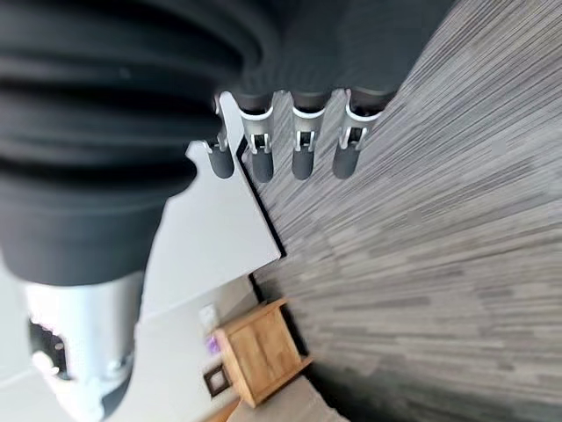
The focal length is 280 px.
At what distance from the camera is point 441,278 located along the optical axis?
72.9cm

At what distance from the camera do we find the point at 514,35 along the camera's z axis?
0.464m

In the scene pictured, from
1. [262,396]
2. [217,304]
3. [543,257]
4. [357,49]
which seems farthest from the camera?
[217,304]

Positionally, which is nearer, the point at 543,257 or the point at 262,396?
the point at 543,257

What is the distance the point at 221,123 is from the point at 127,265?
53 mm

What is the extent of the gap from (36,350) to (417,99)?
75.9cm

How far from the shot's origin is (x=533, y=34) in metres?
0.443

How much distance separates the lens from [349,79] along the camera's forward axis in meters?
0.096

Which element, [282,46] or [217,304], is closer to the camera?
[282,46]

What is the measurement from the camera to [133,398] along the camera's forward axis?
4.261 feet

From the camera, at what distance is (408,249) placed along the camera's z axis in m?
0.779

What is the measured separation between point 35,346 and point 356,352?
3.876ft

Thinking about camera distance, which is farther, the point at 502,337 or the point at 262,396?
the point at 262,396

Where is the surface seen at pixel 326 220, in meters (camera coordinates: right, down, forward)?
(0.214, -0.015, 1.012)

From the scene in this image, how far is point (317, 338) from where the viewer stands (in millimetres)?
1311

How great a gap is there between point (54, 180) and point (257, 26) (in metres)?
0.059

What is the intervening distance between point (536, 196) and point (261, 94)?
0.654 metres

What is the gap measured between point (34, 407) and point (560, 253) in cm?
182.7

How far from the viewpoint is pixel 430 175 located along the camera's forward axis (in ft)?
2.188

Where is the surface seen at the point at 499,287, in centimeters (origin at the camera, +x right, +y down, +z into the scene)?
(51.8, 14.2, 62.1)

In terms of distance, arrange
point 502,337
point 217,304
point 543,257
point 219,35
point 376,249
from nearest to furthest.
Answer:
point 219,35
point 543,257
point 502,337
point 376,249
point 217,304

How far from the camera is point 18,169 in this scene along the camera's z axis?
0.063 metres

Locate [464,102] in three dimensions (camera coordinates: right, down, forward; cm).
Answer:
(39.6, -24.6, 56.1)
